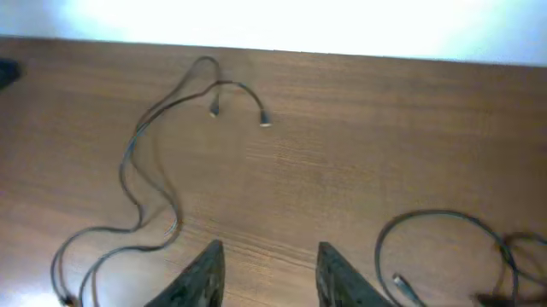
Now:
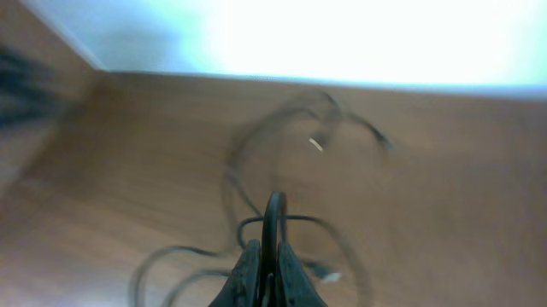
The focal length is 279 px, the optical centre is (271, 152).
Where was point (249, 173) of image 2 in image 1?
[149, 150]
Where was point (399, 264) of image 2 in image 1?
[275, 218]
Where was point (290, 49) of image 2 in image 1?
[171, 17]
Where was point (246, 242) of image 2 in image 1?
[152, 215]
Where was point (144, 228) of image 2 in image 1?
[54, 214]
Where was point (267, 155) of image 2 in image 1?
[164, 131]
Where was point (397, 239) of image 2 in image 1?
[274, 198]
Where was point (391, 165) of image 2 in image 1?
[272, 133]
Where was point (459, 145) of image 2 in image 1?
[327, 110]
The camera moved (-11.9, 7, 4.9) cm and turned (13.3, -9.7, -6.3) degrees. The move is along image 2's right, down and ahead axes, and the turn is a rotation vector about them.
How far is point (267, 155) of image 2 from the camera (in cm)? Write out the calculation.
Match in image 1: (164, 131)
Lens distortion: small
With the camera's turn undone = (164, 131) rotated by (-13.3, 9.7, 6.3) degrees = (214, 187)
Parallax in x = 214 - 267 = -53 px
Pixels from centre = 214 - 271 = -57 px
Depth = (focal length · move right - pixels from centre · move ahead) / parallax = (279 · (-11.9) - (-57) · 4.9) / (-53) = (-3320.1 - (-279.3)) / (-53) = -3040.8 / (-53) = 57.4 cm
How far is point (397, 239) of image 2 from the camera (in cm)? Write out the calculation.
Match in image 1: (274, 198)
Lens distortion: small
With the camera's turn undone = (274, 198) rotated by (-13.3, 9.7, 6.3) degrees = (314, 273)
Parallax in x = 314 - 397 = -83 px
Pixels from centre = 314 - 271 = 43 px
Depth = (focal length · move right - pixels from centre · move ahead) / parallax = (279 · (-11.9) - 43 · 4.9) / (-83) = (-3320.1 - 210.7) / (-83) = -3530.8 / (-83) = 42.5 cm
